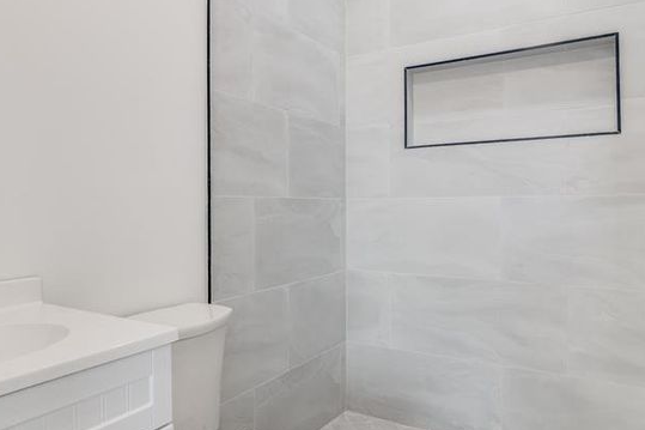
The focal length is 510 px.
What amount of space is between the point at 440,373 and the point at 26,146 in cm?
196

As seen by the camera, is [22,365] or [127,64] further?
[127,64]

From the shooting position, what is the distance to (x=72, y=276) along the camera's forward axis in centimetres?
128

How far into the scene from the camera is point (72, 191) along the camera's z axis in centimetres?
128

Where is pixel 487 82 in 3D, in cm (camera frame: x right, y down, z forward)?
(72, -59, 238)

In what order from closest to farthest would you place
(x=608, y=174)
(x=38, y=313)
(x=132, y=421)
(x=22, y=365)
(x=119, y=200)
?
(x=22, y=365) < (x=132, y=421) < (x=38, y=313) < (x=119, y=200) < (x=608, y=174)

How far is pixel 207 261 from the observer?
5.76ft

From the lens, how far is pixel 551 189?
2.20 m

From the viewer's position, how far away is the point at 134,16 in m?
1.46

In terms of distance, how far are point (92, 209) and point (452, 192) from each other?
1.58 metres

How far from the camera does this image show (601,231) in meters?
2.12

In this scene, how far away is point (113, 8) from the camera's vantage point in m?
1.39

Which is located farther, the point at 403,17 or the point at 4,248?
the point at 403,17

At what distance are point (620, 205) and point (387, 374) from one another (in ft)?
3.97

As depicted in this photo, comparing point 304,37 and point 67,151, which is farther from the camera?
point 304,37

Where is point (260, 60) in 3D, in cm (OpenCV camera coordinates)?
(-25, -60, 197)

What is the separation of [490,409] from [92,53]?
2.09 meters

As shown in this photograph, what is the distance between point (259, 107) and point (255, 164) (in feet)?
0.74

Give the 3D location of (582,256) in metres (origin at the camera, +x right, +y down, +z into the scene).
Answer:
(0.99, 0.16, 2.16)

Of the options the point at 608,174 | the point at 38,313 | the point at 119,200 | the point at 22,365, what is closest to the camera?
the point at 22,365

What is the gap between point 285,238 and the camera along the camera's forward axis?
6.94 ft

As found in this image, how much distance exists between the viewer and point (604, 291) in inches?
83.9

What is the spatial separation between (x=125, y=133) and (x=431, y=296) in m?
1.57
